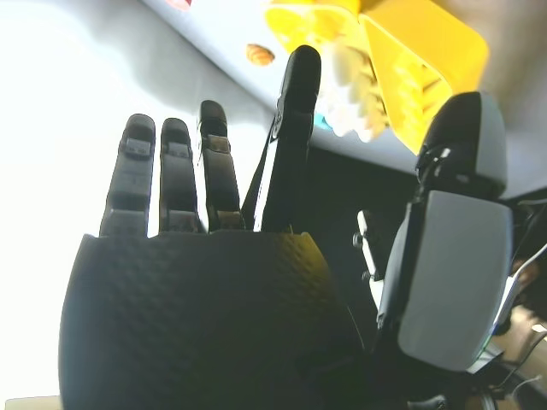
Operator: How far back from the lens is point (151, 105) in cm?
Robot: About 47.0 centimetres
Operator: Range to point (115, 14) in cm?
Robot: About 39.0 centimetres
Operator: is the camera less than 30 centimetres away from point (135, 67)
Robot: No
